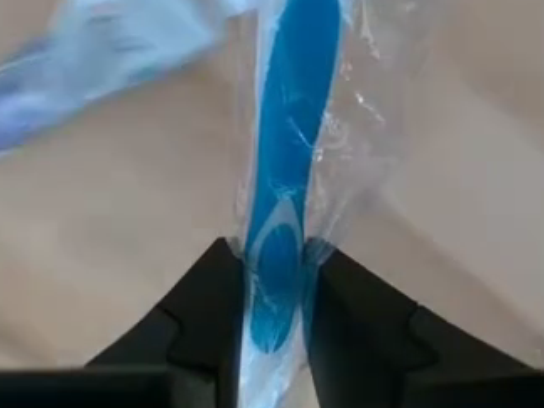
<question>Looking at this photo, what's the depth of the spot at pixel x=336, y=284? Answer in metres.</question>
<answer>It's 0.084 metres away.</answer>
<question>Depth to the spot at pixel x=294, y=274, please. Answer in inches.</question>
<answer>It's about 3.8 inches away.</answer>
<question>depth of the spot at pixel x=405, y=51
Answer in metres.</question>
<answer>Its depth is about 0.162 metres.</answer>
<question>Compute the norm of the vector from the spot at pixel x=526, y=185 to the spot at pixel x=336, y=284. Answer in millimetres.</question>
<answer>Around 117 millimetres.</answer>
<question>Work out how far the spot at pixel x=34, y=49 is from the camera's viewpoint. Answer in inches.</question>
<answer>It's roughly 5.9 inches from the lens.</answer>
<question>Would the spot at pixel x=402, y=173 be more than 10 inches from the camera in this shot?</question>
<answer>No</answer>
